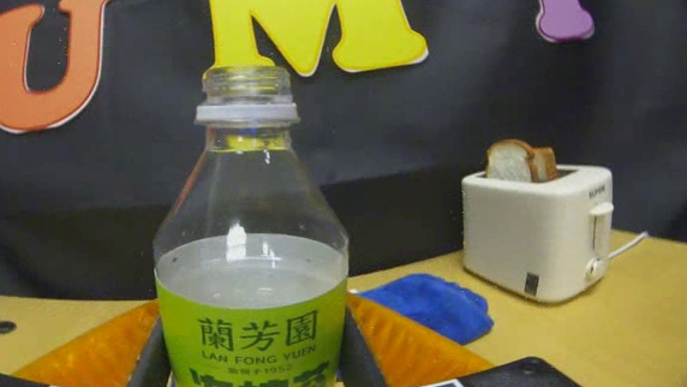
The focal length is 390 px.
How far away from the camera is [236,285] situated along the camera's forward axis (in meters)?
0.091

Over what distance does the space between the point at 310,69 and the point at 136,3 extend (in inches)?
12.35

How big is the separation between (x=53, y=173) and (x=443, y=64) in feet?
2.085

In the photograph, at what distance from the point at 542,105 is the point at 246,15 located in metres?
0.498

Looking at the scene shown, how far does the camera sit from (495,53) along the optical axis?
544 mm

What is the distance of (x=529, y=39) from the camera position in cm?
54.1

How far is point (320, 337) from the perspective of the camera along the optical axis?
0.341ft

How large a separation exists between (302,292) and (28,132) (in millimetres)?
628

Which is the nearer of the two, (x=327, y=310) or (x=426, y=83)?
(x=327, y=310)

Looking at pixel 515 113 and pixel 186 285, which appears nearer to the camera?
pixel 186 285

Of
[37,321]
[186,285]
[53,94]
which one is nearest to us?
[186,285]

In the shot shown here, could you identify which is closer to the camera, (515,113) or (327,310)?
(327,310)

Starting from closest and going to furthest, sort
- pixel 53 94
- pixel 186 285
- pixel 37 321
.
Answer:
pixel 186 285 → pixel 37 321 → pixel 53 94

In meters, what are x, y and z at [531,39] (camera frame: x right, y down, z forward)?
(0.332, -0.267, 0.540)

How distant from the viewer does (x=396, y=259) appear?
58.0cm

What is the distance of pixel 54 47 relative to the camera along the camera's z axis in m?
0.458

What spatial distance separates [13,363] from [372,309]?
0.430 metres

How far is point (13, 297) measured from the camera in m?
0.498

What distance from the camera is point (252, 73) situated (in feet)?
0.314

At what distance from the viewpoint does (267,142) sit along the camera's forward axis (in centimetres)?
10.3

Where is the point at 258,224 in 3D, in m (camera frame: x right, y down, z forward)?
(-0.022, 0.009, 0.097)

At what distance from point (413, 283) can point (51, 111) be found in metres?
0.605

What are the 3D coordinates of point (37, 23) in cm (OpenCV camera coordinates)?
(-52.0, -32.9, 44.5)
